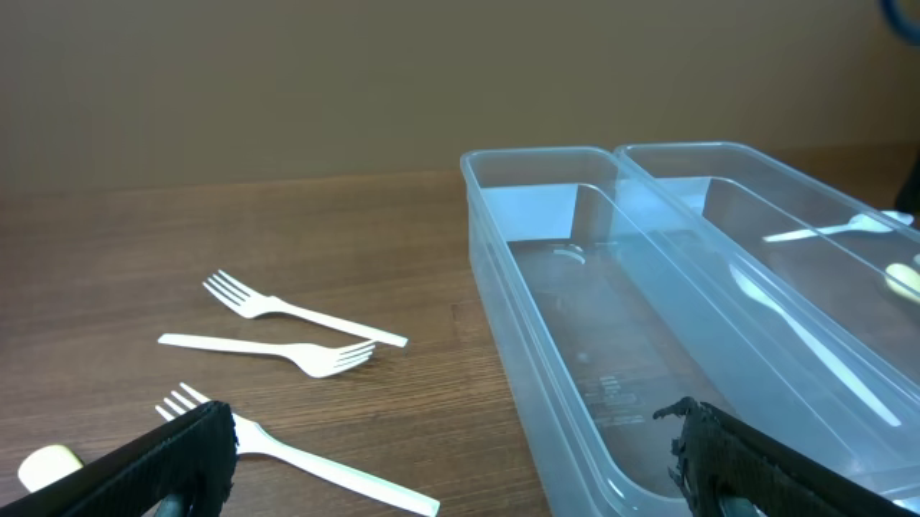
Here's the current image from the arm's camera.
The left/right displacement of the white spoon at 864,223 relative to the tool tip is 277 millimetres right.
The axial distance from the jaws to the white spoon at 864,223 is 226 millimetres.
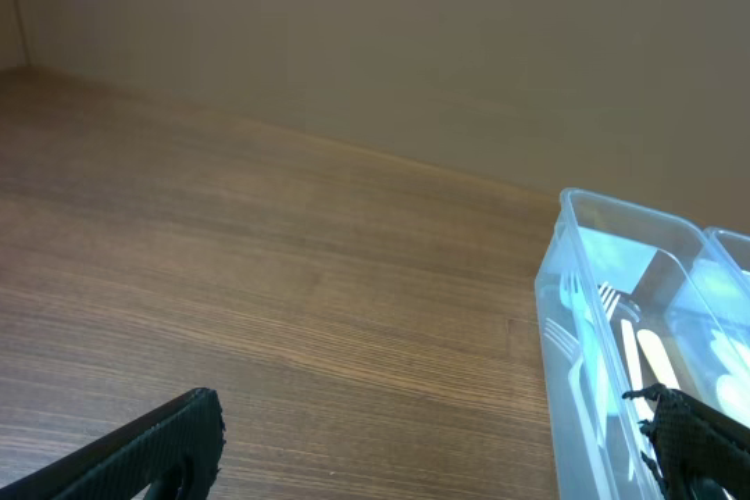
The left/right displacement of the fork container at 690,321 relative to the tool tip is 220 millimetres right.
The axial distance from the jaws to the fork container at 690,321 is 257 millimetres.
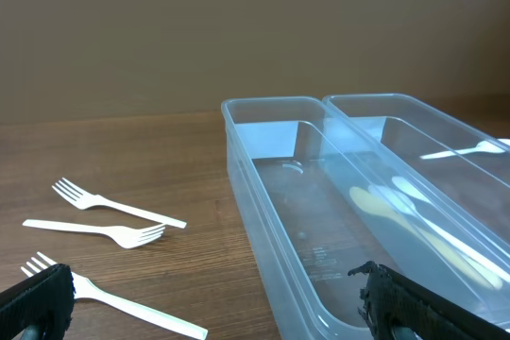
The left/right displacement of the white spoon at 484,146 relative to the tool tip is 277 millimetres right.
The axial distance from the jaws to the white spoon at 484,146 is 230 millimetres.
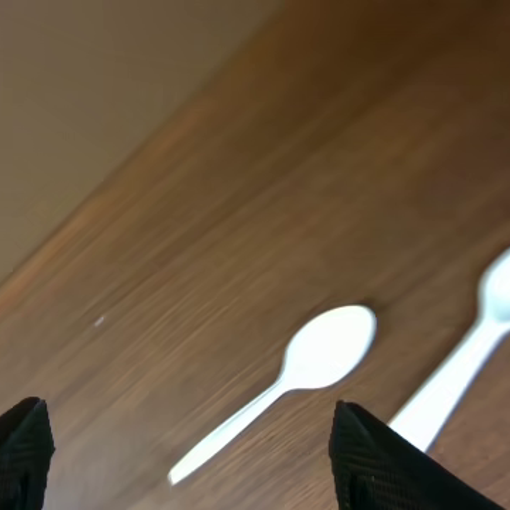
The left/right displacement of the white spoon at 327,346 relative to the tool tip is 85 millimetres right.
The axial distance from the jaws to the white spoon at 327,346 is 166 millimetres.
